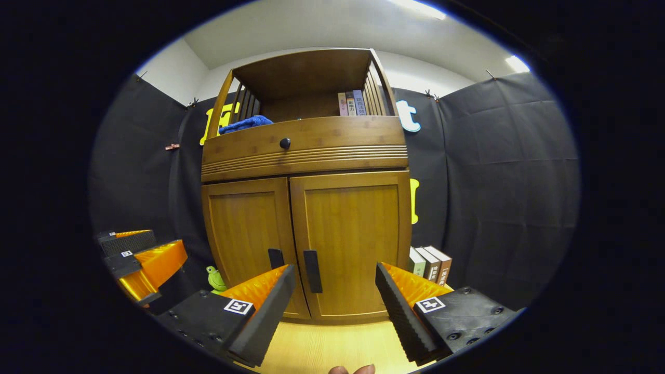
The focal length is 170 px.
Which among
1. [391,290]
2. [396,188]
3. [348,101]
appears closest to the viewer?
[391,290]

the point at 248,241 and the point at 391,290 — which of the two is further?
the point at 248,241

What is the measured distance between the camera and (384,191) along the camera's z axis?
359mm

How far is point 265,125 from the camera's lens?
0.359m

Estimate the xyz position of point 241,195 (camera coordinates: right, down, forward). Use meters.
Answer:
(-0.221, 0.011, 0.359)

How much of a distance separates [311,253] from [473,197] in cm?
99.9

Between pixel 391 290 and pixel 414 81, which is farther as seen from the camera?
pixel 414 81

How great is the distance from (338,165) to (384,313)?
0.516m

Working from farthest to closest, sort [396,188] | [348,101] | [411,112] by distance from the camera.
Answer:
[411,112]
[348,101]
[396,188]

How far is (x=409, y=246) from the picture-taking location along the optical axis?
356 mm

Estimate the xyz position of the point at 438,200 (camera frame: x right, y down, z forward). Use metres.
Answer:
(0.691, 0.069, 0.941)

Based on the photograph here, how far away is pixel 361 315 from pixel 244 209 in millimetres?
484

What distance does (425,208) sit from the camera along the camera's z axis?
36.81 inches

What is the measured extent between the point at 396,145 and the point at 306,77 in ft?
1.838

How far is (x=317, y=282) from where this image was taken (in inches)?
13.37

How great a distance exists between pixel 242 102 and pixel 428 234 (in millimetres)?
1339

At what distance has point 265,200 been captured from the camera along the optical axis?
1.182ft

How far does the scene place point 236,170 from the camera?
0.353 m

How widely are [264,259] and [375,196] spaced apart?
326 millimetres

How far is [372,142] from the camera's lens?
358 millimetres

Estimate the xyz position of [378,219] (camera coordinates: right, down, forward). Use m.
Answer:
(0.102, 0.073, 0.361)

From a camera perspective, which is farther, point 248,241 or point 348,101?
point 348,101

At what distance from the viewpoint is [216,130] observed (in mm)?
395
